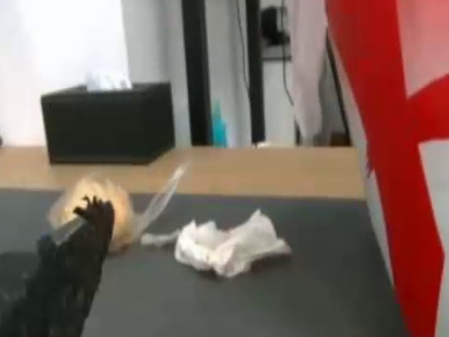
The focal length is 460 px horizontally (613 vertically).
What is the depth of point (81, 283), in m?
0.10
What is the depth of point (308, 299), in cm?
40.8
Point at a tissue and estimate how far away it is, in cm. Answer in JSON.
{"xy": [230, 244], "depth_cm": 45.1}
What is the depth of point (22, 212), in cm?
63.4
